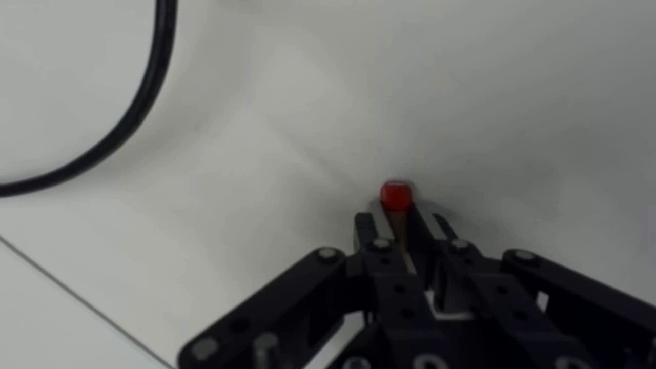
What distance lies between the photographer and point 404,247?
6.19 inches

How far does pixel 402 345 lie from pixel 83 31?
190 mm

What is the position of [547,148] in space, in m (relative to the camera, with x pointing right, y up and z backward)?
(0.098, 0.017, -0.168)

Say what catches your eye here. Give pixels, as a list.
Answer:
- cable (136, 115)

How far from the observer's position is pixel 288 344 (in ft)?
0.32

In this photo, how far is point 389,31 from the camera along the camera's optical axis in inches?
6.47

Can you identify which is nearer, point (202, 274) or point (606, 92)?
point (606, 92)

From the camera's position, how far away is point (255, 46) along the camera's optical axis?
0.17m

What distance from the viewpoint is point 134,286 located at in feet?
0.64

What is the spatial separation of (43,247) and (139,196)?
6.1 cm

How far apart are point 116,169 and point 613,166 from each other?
231 millimetres

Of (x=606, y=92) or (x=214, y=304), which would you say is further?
(x=214, y=304)

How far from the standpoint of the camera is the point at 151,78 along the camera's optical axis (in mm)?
134

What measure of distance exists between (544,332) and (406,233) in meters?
0.08

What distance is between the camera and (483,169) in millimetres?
172

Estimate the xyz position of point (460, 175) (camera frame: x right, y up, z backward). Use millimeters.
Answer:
(61, 5, -173)

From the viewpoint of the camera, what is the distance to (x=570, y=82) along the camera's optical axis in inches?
6.41
